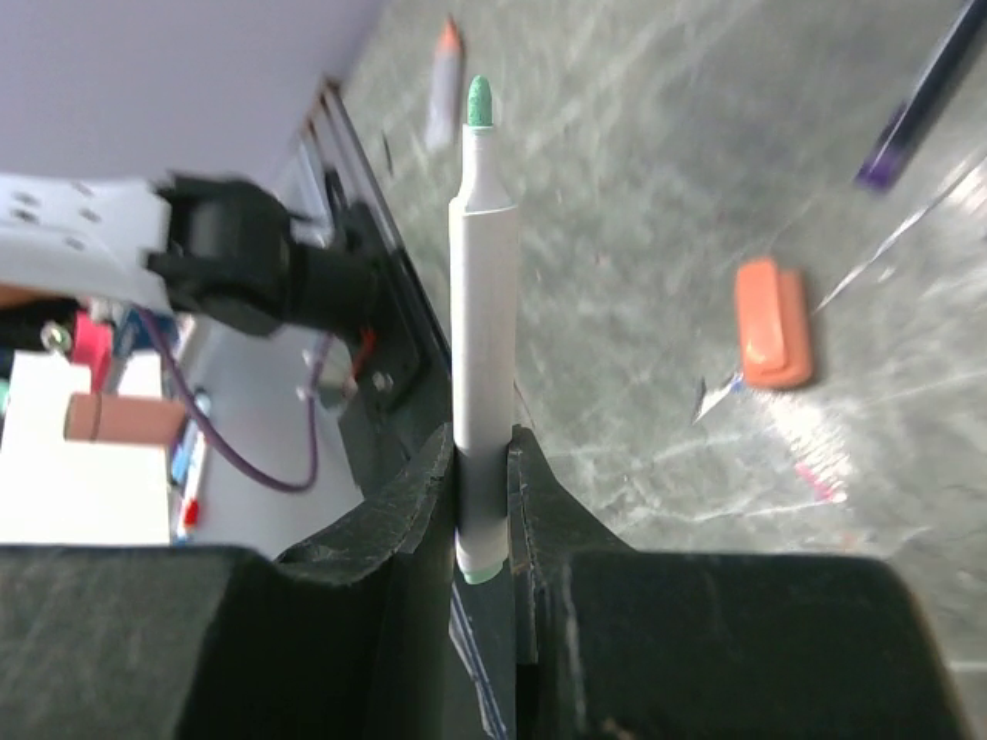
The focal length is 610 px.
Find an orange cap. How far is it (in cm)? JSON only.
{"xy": [773, 319], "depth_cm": 21.1}
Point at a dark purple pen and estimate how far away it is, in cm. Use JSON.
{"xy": [919, 100], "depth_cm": 19.6}
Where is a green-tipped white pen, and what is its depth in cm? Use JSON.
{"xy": [478, 278], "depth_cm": 10.9}
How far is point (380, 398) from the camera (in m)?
0.423
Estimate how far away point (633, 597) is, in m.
0.032
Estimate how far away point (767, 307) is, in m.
0.213
